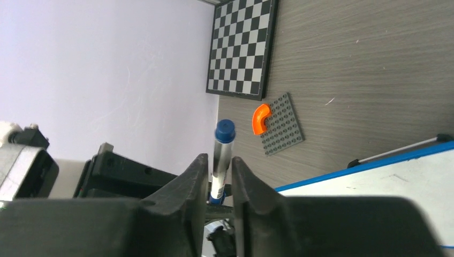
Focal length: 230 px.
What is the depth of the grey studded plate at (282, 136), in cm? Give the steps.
Physical size: about 12.7 cm
Edge pixels: (270, 102), (285, 148)
Apparent size = sqrt((285 - 270)^2 + (148 - 102)^2) = 48 px
Distance = focal length * physical size / apparent size = 230 * 12.7 / 48 = 60.9 cm
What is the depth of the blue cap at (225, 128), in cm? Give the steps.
Physical size: about 1.2 cm
Edge pixels: (225, 119), (225, 143)
Apparent size = 143 - 119 = 24 px
Distance = focal length * physical size / apparent size = 230 * 1.2 / 24 = 11.5 cm
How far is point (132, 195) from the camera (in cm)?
20.2
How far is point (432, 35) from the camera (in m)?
0.35
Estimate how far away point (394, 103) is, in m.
0.39
